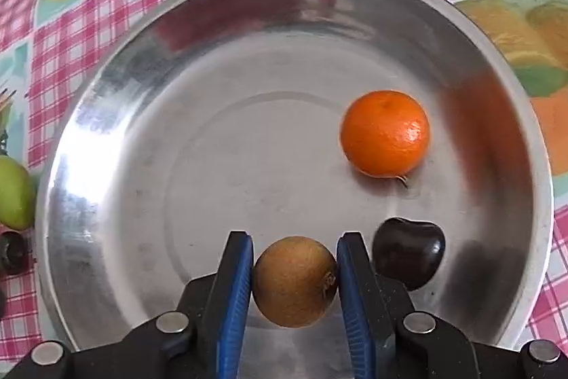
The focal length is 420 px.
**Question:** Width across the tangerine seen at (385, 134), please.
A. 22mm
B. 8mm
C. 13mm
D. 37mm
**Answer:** D. 37mm

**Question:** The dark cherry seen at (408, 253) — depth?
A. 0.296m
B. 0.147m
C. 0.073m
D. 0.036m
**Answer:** B. 0.147m

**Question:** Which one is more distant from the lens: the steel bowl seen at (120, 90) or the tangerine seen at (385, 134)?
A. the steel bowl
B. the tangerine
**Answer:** A. the steel bowl

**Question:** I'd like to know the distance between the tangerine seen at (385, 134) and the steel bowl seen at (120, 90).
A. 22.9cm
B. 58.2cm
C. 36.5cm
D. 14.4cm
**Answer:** D. 14.4cm

